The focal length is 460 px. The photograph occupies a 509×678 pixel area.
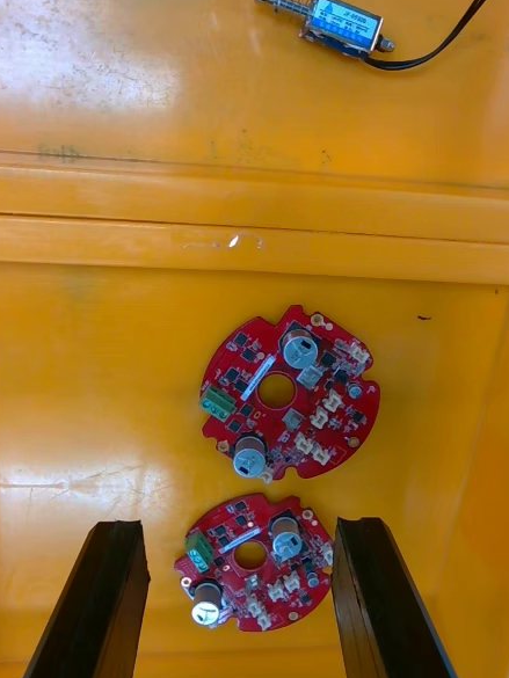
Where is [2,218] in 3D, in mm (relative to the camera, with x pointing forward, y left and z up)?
(141, 81, 39)

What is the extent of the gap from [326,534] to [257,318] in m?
0.14

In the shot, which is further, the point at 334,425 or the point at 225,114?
the point at 334,425

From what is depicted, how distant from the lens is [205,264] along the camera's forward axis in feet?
0.51

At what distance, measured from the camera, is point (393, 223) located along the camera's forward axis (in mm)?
157

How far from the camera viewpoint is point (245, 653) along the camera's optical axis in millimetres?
312

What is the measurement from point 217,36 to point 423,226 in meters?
0.12

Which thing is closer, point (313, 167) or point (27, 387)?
point (313, 167)

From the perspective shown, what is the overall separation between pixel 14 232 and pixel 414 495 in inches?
10.16

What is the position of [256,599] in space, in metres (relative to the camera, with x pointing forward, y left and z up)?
(0.279, -0.001, -0.157)

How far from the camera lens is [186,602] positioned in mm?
292

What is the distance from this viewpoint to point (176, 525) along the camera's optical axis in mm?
270

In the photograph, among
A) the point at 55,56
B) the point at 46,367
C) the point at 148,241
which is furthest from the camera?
the point at 46,367

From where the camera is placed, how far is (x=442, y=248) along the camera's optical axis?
0.532ft

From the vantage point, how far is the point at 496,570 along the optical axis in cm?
25.9

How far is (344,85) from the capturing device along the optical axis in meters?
0.20

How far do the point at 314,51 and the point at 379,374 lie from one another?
161 mm

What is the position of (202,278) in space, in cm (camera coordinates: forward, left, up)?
(22.1, 2.5, 2.9)

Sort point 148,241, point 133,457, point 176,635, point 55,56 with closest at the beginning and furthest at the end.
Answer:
1. point 148,241
2. point 55,56
3. point 133,457
4. point 176,635

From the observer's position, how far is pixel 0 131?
7.44 inches

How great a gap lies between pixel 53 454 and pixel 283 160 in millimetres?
194

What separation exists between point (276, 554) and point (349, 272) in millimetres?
175

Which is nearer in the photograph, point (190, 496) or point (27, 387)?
point (27, 387)
